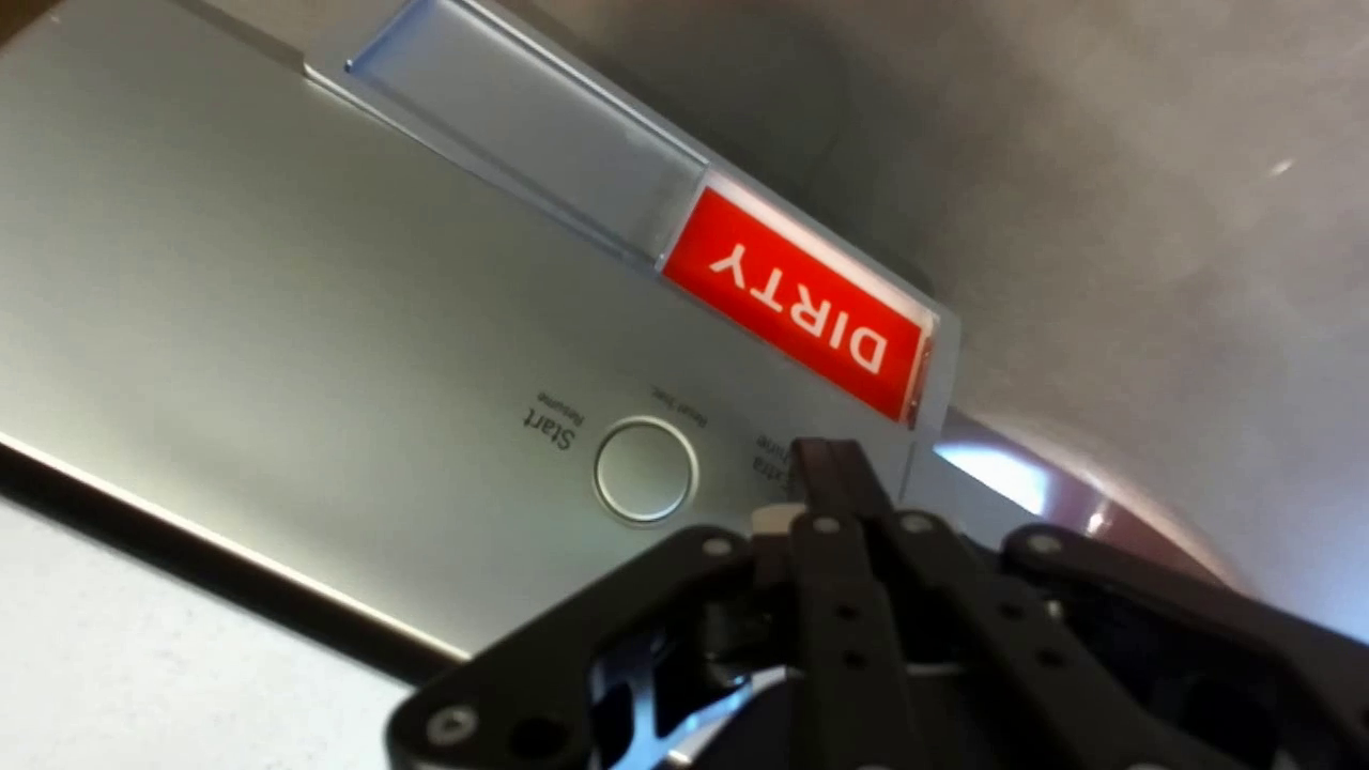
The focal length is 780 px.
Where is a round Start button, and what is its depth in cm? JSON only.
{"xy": [644, 470], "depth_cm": 16.6}
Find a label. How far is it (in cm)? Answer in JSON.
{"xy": [796, 299], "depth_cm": 21.0}
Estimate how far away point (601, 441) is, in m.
0.165
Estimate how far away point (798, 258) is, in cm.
21.6
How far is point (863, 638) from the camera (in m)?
0.092
